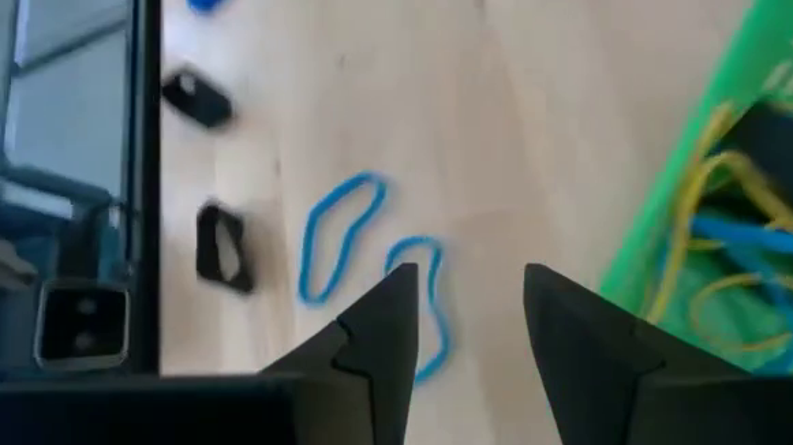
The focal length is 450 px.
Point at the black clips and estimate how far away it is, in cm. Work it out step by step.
Position in the image: (223, 245)
Opposite edges: (224, 209), (224, 284)
Size in the image = 284 - 209 = 75 px
Real size ≈ 4.2 cm
Distance = focal length * real size / size in the image = 450 * 4.2 / 75 = 25.2 cm
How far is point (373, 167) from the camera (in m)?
0.240
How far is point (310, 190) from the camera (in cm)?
24.9
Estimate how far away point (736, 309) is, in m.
0.173
